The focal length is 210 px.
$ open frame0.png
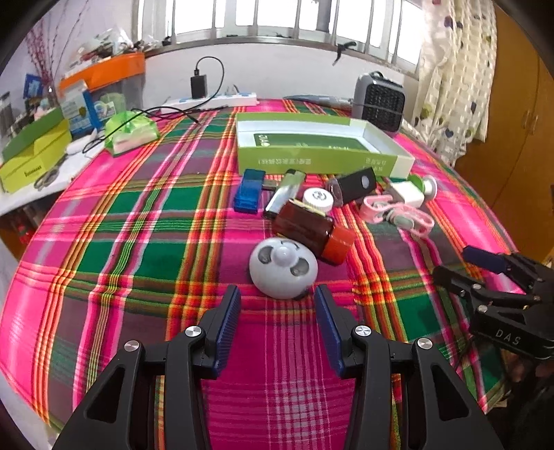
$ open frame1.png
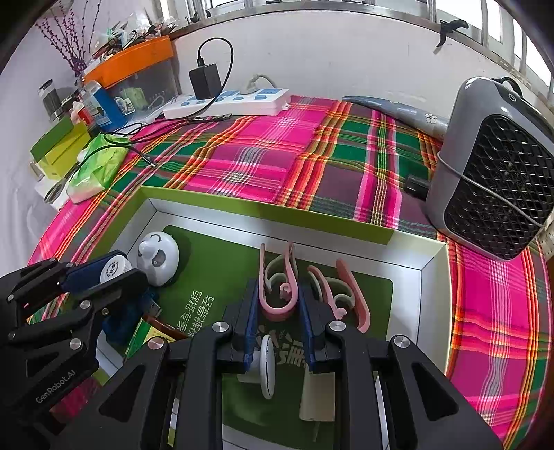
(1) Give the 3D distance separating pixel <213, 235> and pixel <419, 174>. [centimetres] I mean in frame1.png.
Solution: Somewhere around 21.2 centimeters.
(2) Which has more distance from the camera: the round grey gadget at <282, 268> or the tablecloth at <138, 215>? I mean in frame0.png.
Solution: The tablecloth is farther.
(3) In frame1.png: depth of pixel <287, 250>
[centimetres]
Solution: Maybe 13.1 centimeters.
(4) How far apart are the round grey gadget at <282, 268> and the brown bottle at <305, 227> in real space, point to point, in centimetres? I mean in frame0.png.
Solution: roughly 3.2 centimeters
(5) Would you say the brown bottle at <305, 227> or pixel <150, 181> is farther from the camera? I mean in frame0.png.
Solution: pixel <150, 181>
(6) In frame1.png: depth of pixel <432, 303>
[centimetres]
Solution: It's about 9.5 centimeters away.
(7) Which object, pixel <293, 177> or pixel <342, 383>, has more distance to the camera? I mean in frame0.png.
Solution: My answer is pixel <293, 177>.
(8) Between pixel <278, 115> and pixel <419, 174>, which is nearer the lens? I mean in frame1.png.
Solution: It's pixel <419, 174>.
